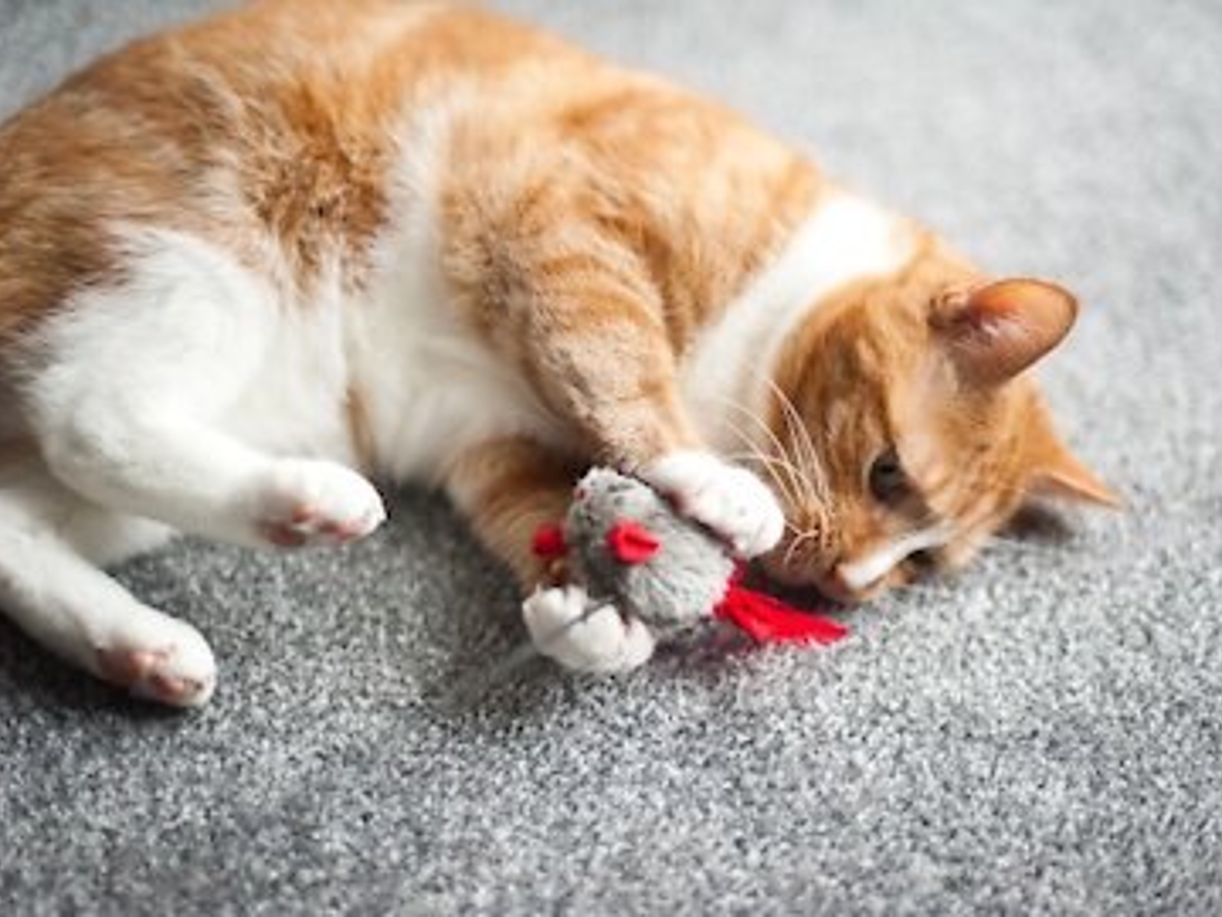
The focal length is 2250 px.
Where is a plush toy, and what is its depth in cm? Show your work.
Position in the image: (663, 565)
Endpoints: (565, 517), (833, 640)
Apparent size = √((833 − 565)² + (640 − 517)²) = 295 px
Physical size ≈ 10.0 cm
Depth = focal length × physical size / apparent size = 2250 × 10.0 / 295 = 76.3 cm
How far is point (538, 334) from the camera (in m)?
0.839
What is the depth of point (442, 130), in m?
0.880
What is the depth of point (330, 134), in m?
0.870
